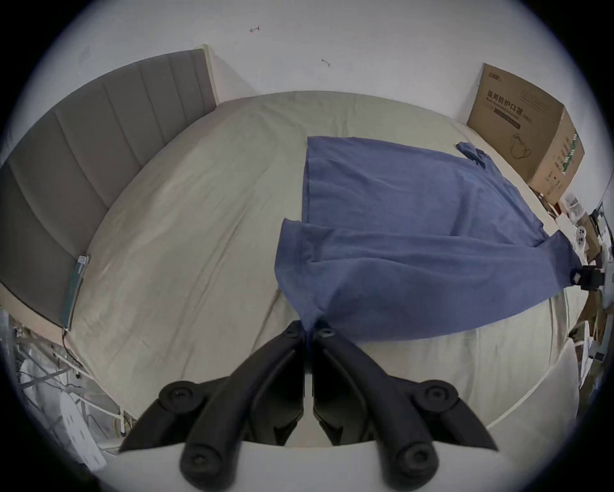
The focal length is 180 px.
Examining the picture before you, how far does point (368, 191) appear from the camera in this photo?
0.236 metres

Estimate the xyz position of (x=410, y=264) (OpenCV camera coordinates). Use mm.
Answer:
(116, 19, 182)

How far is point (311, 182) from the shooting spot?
246mm

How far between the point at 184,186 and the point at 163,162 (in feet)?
0.680

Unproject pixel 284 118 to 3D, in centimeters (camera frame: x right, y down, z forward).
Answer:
(-6.2, -34.9, 41.7)

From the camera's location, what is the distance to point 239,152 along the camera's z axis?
0.315 metres

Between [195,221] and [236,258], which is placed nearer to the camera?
[236,258]

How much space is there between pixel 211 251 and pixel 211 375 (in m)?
0.129

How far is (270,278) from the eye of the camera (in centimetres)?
16.9

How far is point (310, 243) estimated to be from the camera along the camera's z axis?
189mm

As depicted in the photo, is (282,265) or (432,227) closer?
(282,265)

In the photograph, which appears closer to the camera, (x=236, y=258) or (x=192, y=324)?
(x=192, y=324)

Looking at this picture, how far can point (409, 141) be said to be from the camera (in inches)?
13.77

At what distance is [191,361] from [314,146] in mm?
365

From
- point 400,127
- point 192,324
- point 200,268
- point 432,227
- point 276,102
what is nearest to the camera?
point 192,324

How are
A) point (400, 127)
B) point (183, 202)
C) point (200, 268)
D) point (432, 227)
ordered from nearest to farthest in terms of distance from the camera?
point (200, 268)
point (432, 227)
point (183, 202)
point (400, 127)

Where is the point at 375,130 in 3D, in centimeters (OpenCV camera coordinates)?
(17.1, -28.9, 37.3)

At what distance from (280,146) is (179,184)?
0.206 meters

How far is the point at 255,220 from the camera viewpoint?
0.689 ft

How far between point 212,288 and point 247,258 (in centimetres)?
4.9

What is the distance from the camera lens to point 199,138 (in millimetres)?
397

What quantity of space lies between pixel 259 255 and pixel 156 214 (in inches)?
8.47

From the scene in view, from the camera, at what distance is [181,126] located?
1.598 feet
